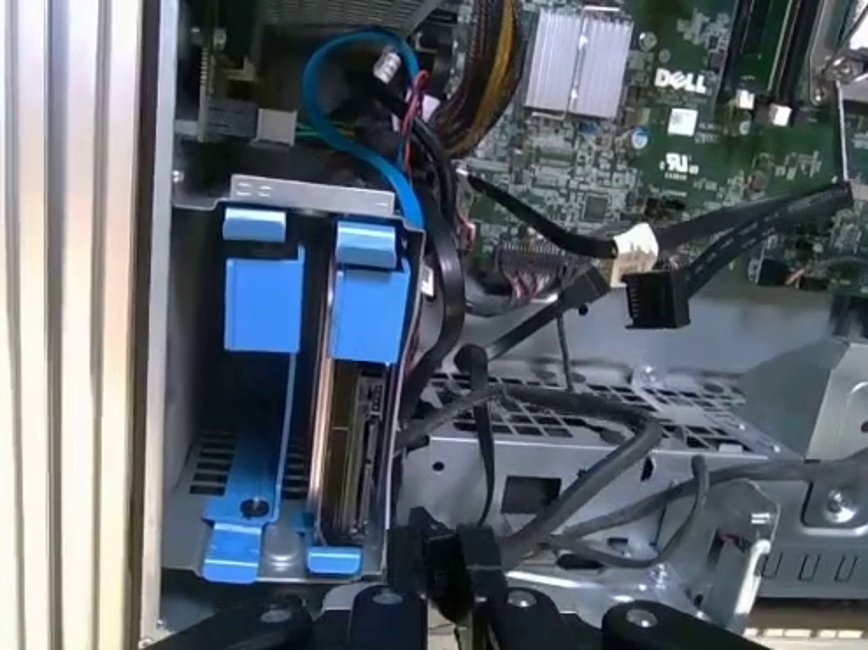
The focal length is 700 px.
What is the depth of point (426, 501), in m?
0.278
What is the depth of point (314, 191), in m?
0.186
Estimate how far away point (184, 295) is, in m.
0.217
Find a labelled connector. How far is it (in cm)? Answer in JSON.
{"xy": [656, 293], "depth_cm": 16.5}
